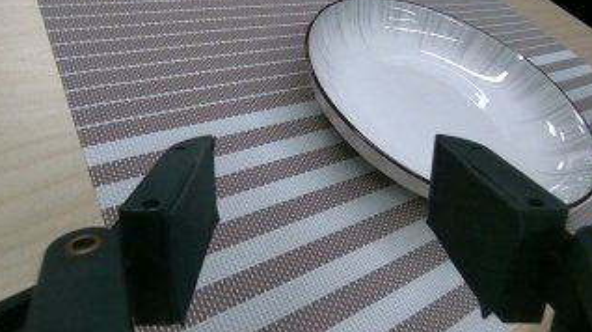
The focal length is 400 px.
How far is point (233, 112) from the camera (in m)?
0.221
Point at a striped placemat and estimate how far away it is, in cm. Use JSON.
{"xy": [330, 282], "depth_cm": 16.7}
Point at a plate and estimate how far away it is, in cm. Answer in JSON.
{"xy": [416, 77], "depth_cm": 28.5}
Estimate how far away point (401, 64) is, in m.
0.287
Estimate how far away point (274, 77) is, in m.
0.252
